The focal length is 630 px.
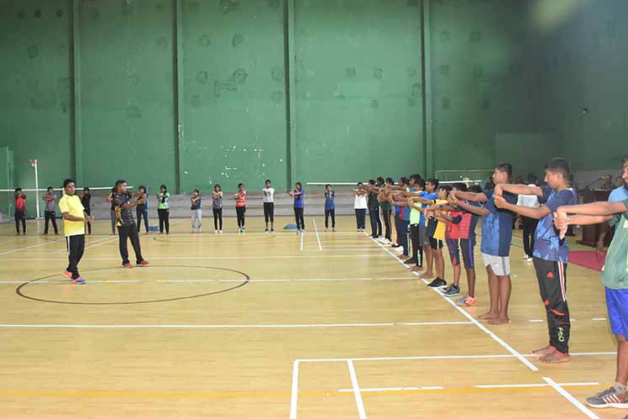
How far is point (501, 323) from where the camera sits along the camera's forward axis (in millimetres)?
8007

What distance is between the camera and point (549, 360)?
623cm

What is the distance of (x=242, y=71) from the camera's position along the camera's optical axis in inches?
1288

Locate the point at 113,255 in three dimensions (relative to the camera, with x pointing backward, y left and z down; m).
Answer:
(-16.22, 5.25, 1.21)

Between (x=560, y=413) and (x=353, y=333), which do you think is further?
(x=353, y=333)

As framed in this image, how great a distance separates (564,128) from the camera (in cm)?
2853

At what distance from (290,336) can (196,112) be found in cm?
2664

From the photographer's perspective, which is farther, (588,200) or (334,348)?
(588,200)

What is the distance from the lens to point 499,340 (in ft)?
23.6

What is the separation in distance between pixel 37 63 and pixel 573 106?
26.4 m

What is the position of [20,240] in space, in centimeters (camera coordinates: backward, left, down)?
(-2098, 999, 106)

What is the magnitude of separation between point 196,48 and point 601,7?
18.9 m

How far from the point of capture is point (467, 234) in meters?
9.21

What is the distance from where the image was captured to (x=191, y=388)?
5.61 meters

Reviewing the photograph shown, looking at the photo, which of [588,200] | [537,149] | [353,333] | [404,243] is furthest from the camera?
[537,149]

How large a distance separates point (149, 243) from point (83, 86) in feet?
53.8

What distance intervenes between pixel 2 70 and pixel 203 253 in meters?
22.6

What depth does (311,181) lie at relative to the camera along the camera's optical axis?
1305 inches

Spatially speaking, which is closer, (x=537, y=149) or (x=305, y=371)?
(x=305, y=371)

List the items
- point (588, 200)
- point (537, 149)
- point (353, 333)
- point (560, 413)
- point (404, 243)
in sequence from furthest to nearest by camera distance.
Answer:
point (537, 149), point (588, 200), point (404, 243), point (353, 333), point (560, 413)

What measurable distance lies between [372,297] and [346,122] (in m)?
23.7

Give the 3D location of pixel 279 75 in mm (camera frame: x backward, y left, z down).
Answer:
(-32777, 1780, -6996)

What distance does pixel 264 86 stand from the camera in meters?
32.7
